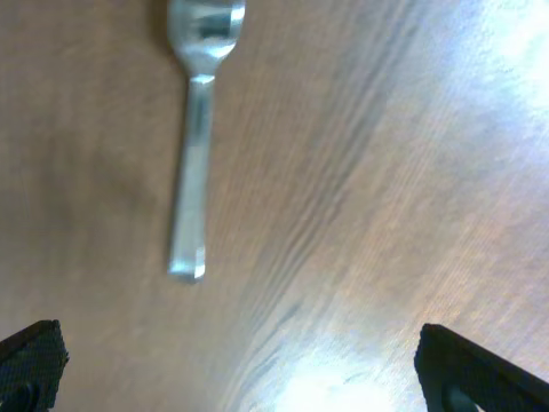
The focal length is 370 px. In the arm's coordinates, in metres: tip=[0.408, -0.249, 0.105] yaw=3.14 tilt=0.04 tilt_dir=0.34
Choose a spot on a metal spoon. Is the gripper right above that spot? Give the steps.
Metal spoon: at (206, 21)
Where the gripper would land: (245, 181)
Error right in the image: about -0.018 m
Error up in the image: about 0.075 m
Image right, in the arm's axes = (cos(yaw), sin(yaw)) = (cos(3.14), sin(3.14)) = (-1.000, 0.002)
Image up, in the arm's axes = (-sin(yaw), cos(yaw)) = (-0.002, -1.000)
Move = error right * image right + error up * image up = -0.018 * (-1.000, 0.002) + 0.075 * (-0.002, -1.000) = (0.018, -0.075) m
Goal = tip + move = (0.408, -0.249) + (0.018, -0.075) = (0.426, -0.324) m
Length of the move = sqrt(0.018^2 + (-0.075)^2) = 0.077 m
Lined up (within 0.02 m)? 0.077 >= 0.02, so no
